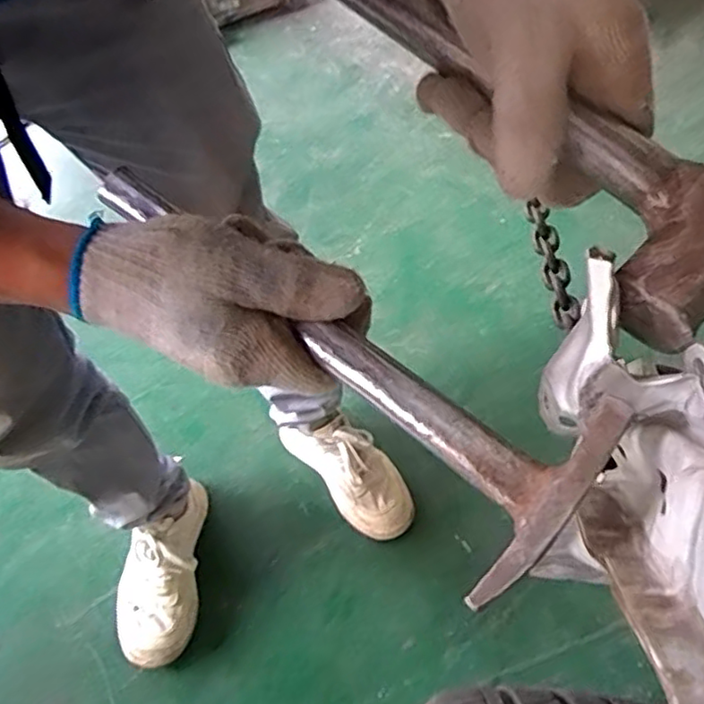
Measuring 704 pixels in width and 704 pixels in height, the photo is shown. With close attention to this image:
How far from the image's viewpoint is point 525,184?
28.0 cm

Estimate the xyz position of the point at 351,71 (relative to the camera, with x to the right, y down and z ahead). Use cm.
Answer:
(-0.1, -83.6, 194.6)

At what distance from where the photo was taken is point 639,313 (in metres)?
0.260

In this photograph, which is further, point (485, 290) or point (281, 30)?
point (281, 30)

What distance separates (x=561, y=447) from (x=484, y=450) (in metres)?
0.873

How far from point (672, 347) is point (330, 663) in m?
0.732

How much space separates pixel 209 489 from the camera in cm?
103.4

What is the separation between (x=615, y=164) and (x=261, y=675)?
2.601 feet

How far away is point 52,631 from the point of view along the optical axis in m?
0.891

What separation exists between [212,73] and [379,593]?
0.681m

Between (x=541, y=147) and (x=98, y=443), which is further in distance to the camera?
(x=98, y=443)

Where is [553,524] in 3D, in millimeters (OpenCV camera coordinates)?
(77, 66, 250)

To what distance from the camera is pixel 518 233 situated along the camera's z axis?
4.616 feet

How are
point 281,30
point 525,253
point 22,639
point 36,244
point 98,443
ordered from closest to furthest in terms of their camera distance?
point 36,244, point 98,443, point 22,639, point 525,253, point 281,30

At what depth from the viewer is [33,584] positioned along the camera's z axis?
3.055 ft

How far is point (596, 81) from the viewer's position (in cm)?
27.2

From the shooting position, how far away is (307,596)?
918 millimetres

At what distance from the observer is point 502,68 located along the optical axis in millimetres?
261

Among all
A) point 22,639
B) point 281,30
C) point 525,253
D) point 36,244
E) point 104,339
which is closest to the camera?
point 36,244

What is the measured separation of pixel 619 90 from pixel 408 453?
82.9 cm

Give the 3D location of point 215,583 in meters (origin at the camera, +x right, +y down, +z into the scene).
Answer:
(-0.198, 0.335, 0.946)

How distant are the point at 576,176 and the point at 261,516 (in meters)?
0.820

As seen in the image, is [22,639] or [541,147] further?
[22,639]
